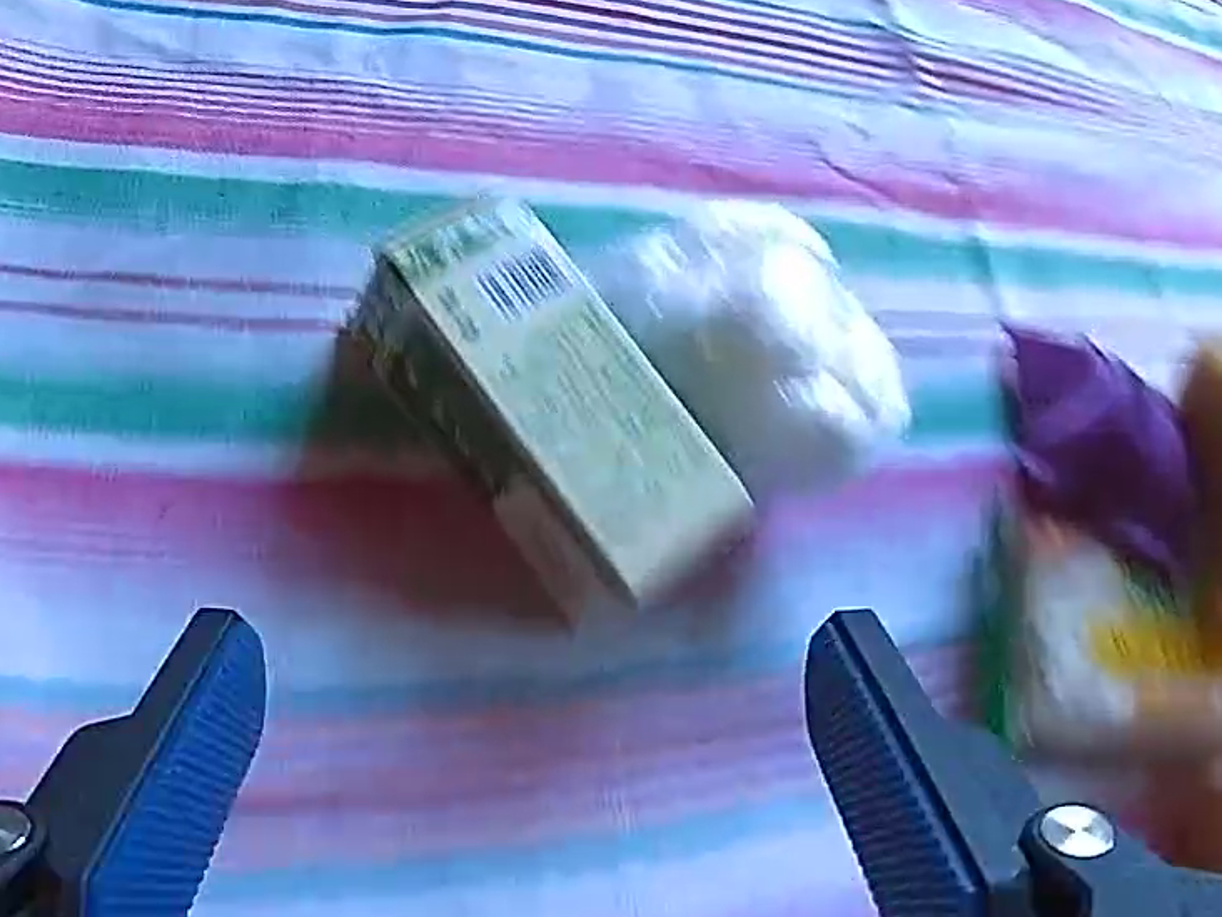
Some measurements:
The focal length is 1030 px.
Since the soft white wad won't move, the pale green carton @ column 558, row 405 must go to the right in the image to meet it.
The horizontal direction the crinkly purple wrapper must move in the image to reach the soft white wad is left.
